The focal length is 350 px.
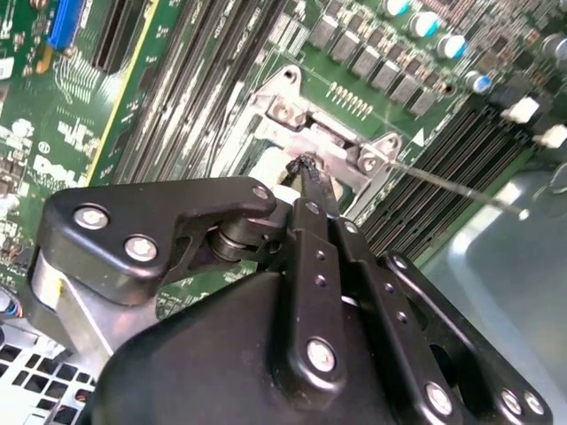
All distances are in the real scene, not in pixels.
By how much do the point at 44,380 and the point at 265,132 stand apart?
0.774 ft

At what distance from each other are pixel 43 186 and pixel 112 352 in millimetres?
150

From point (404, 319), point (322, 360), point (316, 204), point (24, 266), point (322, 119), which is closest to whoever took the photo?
point (322, 360)

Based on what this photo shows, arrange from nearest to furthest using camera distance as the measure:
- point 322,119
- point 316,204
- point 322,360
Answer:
point 322,360 < point 316,204 < point 322,119

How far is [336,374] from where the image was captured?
0.063m

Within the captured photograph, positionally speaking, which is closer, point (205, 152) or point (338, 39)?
point (338, 39)

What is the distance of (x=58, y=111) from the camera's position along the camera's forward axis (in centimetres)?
15.8

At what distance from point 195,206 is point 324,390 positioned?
55 millimetres

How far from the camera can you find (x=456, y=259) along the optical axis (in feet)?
0.611

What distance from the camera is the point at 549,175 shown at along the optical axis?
0.161 meters

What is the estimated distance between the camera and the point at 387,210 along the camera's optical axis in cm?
18.2

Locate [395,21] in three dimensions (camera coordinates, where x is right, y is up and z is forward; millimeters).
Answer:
(46, 76, 140)

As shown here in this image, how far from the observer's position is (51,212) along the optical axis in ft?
0.229

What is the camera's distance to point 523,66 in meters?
0.149

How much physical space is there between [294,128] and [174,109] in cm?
5.4

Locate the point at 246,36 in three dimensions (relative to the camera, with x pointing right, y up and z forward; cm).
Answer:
(-1.4, 7.0, 14.2)

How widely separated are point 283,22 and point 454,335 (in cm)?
12.8

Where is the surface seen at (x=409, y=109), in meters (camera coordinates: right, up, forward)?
(0.055, 0.044, 0.152)

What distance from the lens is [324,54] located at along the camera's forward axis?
147 mm

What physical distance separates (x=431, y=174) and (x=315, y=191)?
65 millimetres

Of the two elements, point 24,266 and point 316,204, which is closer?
point 316,204

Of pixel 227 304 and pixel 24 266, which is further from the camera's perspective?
pixel 24 266

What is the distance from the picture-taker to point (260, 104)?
0.508 ft
